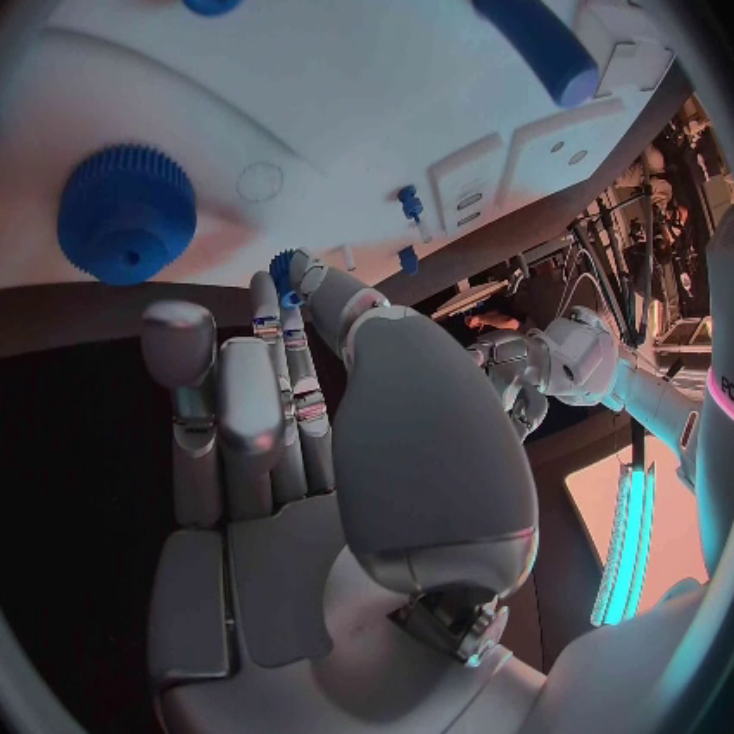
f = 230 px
Looking at the point at (289, 239) and the point at (455, 120), what sits nearer the lens is the point at (455, 120).
Of the point at (190, 192) and the point at (183, 256), the more remote from the camera is the point at (183, 256).
The point at (310, 159) appears at a camera distance of 0.089m.
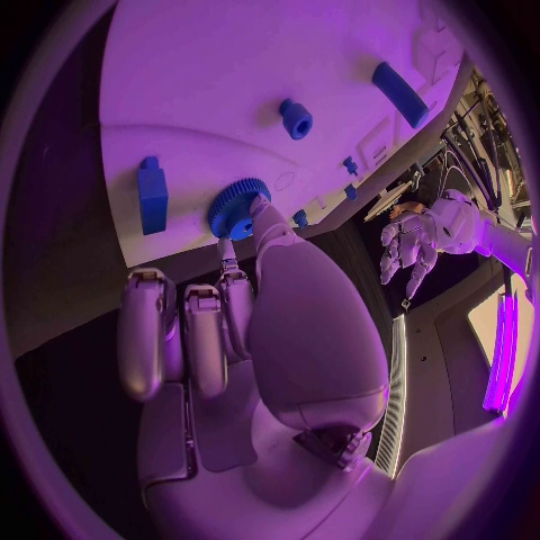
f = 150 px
Looking at the point at (172, 237) and the blue rectangular block at (152, 192), what sits nearer the lens is the blue rectangular block at (152, 192).
Of the point at (336, 118) and the point at (181, 236), the more remote from the camera is the point at (181, 236).
The point at (371, 305) appears at a camera distance of 1.511m.
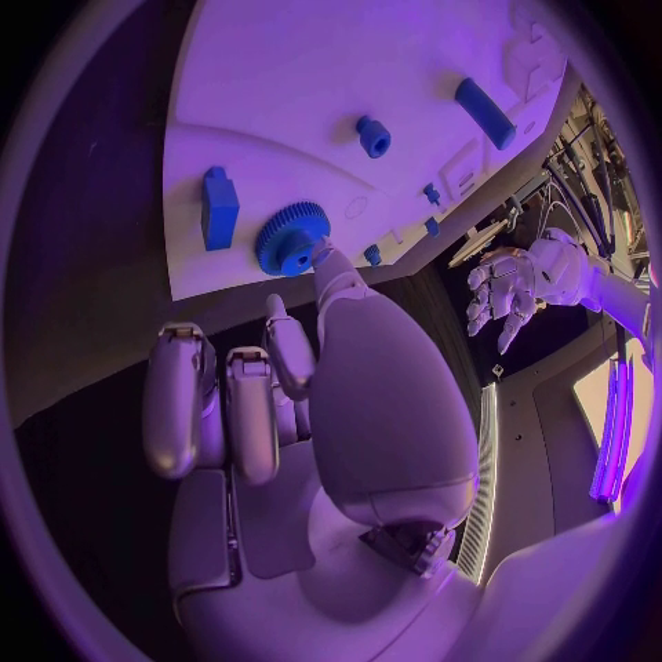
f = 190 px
Looking at the blue block at (219, 207) and the point at (454, 215), what sits nearer the lens is the blue block at (219, 207).
Of the point at (288, 144) and the point at (305, 258), the more remote from the camera is the point at (305, 258).
The point at (482, 396) appears at a camera distance of 2.061m.
